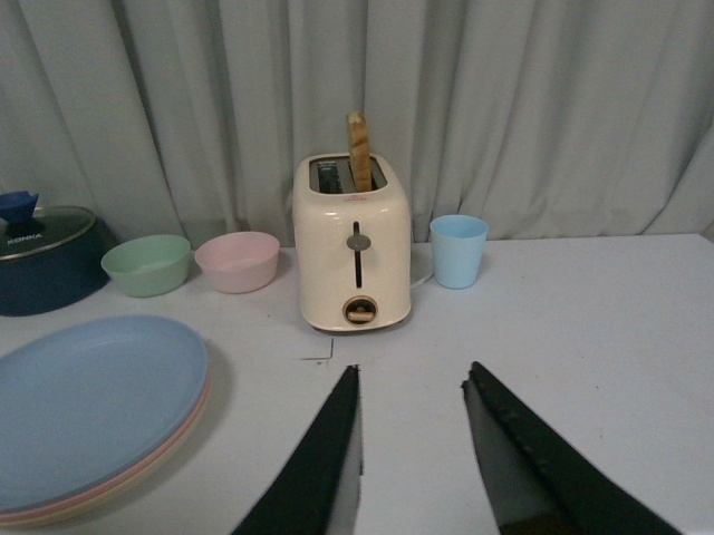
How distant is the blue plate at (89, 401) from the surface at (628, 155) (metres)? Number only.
0.751
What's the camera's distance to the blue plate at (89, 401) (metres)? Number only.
0.432
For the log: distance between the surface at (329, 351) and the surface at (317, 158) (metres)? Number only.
0.267
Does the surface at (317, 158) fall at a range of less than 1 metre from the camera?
Yep.
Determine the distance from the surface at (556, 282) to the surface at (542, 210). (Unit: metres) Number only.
0.134
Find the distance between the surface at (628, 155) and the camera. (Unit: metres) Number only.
0.640
